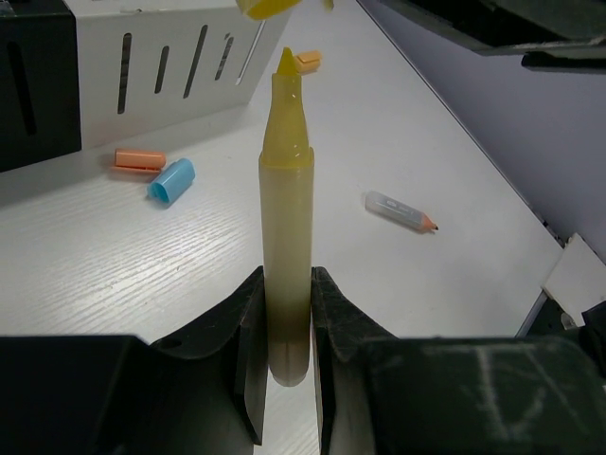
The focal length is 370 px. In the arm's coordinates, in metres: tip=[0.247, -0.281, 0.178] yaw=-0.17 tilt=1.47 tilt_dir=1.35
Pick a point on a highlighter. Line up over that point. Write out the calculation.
Highlighter: at (287, 155)
Where the gripper would land: (291, 273)
Offset right in the image ~ -0.029 m
Offset up in the image ~ -0.003 m
Image right, in the arm's axes = (cos(yaw), sin(yaw)) = (cos(-0.17), sin(-0.17)) = (0.986, -0.169)
Image up, in the arm's axes = (-sin(yaw), cos(yaw)) = (0.169, 0.986)
Move = offset right * image right + offset up * image up = -0.029 * (0.986, -0.169) + (-0.003) * (0.169, 0.986) = (-0.029, 0.002) m
Target = tip + move = (0.247, -0.281) + (-0.029, 0.002) = (0.218, -0.279) m
Distance to move = sqrt((-0.029)**2 + 0.002**2) = 0.029 m
Lined up before moving (within 0.02 m)? 0.029 >= 0.02, so no
